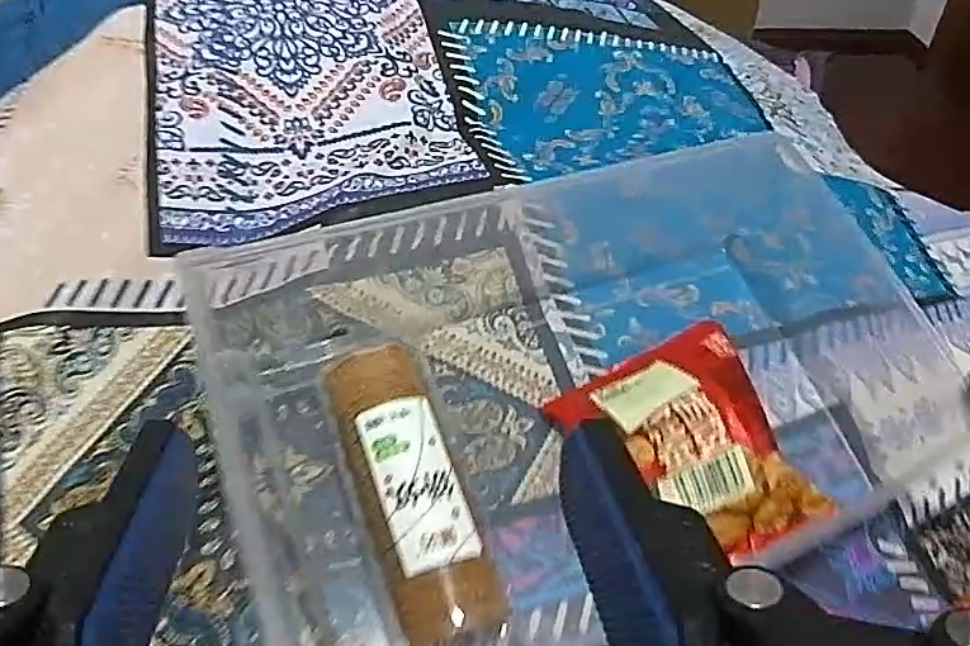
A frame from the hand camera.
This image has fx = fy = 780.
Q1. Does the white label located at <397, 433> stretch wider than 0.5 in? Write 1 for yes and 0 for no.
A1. 1

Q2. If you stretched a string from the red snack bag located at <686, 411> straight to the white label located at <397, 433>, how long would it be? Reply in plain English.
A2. The distance is about 4.2 in.

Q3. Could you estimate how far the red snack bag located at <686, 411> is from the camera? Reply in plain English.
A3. Maybe 10.3 in.

